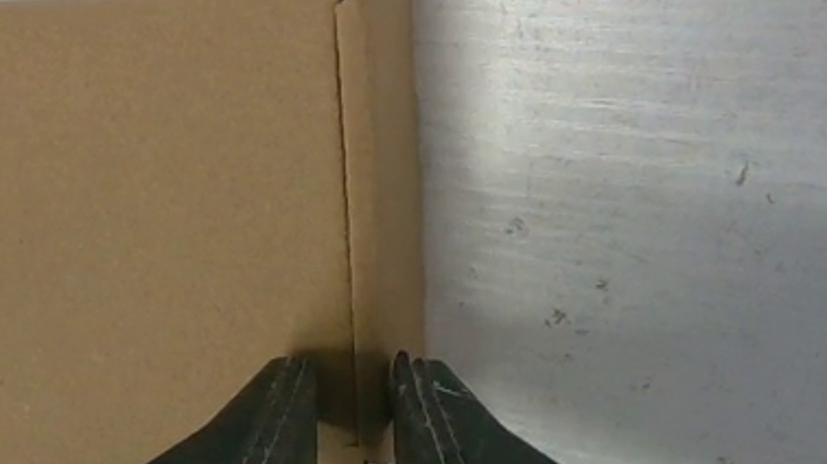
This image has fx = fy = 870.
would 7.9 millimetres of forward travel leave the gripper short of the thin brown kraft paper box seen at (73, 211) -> yes
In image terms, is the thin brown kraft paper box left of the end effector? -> yes
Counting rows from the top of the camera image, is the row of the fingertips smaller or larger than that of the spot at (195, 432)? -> smaller
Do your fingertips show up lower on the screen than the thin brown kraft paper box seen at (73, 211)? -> yes
